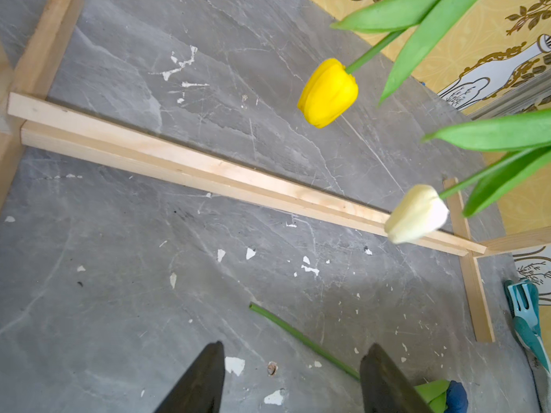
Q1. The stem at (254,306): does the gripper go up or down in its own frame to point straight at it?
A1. Shift down.

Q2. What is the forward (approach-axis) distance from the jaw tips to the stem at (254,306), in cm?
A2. About 11.1 centimeters.

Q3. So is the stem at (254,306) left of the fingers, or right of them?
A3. It's left for the stem at (254,306).

